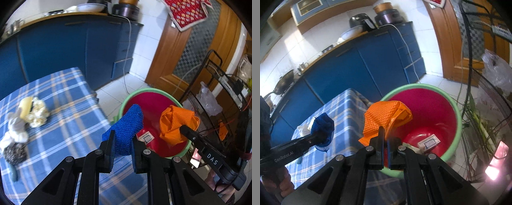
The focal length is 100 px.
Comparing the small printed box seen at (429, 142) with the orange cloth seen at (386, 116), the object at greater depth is the small printed box.
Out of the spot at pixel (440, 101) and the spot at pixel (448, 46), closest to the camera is the spot at pixel (440, 101).
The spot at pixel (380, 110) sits 12 centimeters from the camera.
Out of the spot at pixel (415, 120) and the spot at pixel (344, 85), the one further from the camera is the spot at pixel (344, 85).
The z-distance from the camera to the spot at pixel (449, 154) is 12 centimeters.
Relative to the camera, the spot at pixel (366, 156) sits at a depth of 7 centimeters.
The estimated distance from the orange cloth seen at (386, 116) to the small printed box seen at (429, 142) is 32 centimeters.
